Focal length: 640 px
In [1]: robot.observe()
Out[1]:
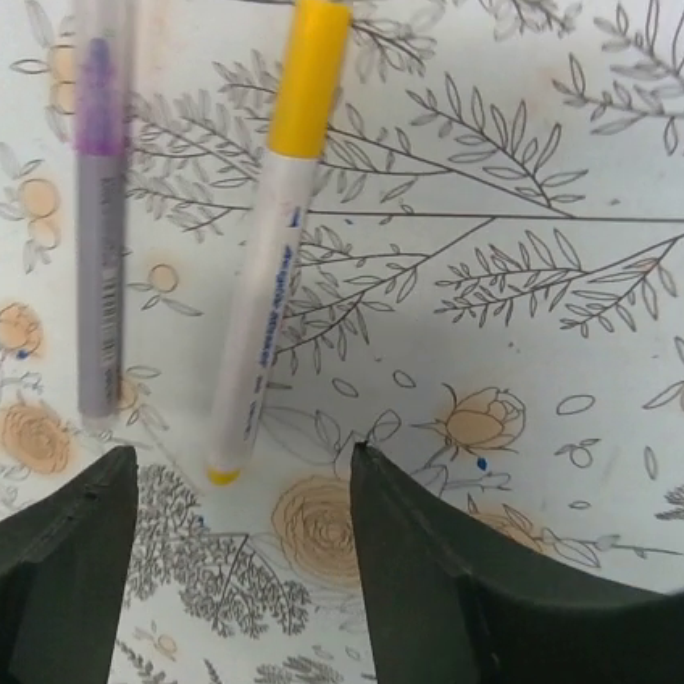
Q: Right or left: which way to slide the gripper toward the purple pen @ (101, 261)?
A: Left.
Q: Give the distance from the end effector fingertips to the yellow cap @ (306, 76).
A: 9 cm.
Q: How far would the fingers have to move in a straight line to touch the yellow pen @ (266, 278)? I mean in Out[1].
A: 4 cm.
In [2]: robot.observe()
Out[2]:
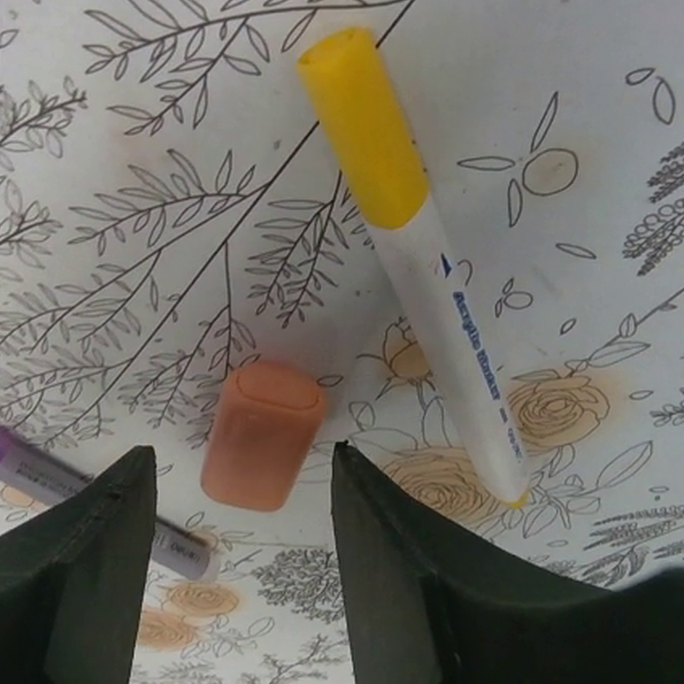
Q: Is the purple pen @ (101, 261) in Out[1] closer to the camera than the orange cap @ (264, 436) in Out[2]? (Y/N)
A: N.
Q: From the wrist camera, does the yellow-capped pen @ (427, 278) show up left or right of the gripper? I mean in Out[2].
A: Right.
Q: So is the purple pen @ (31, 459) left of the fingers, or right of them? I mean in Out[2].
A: Left.
